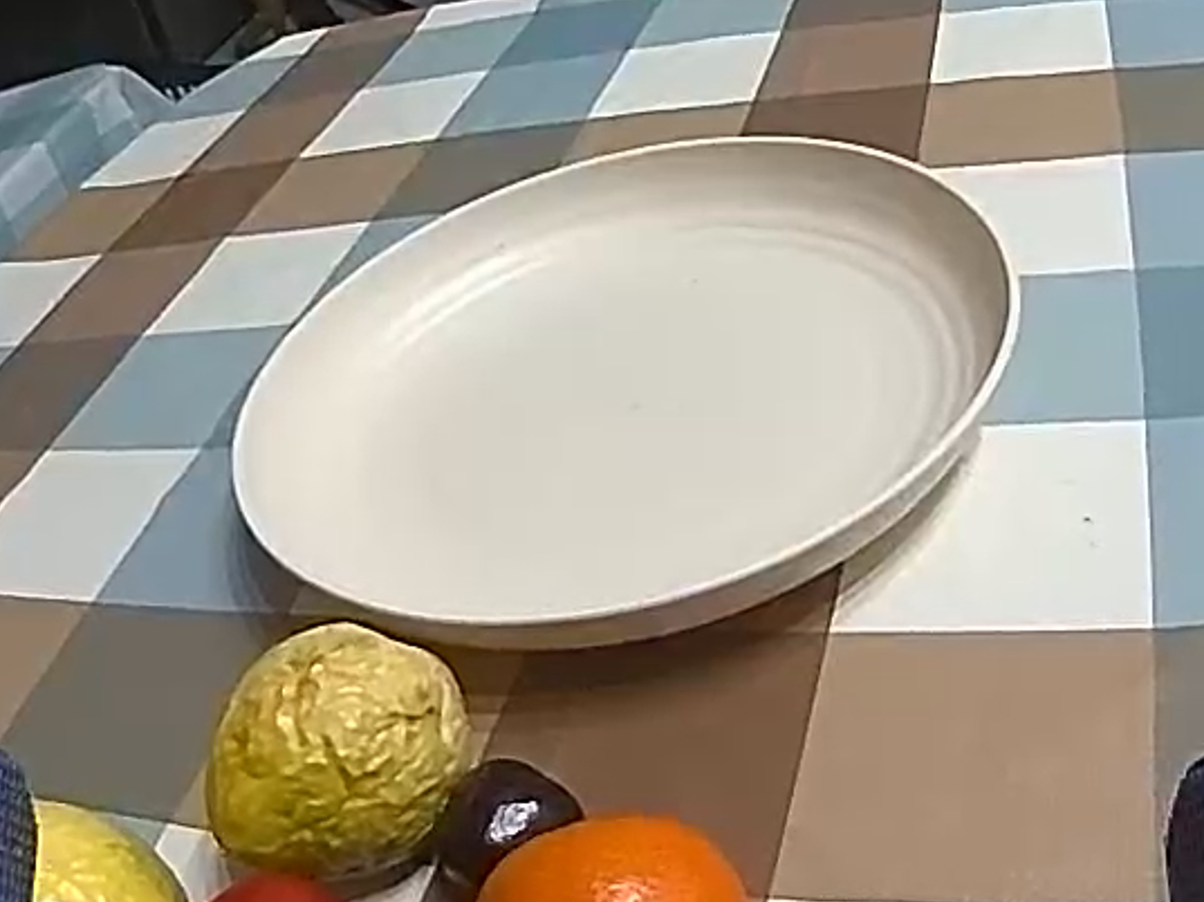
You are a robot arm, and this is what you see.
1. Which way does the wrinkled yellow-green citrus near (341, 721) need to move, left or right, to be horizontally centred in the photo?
right
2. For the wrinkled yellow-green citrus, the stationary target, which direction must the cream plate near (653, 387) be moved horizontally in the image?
left
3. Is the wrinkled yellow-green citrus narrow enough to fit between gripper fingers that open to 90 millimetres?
yes
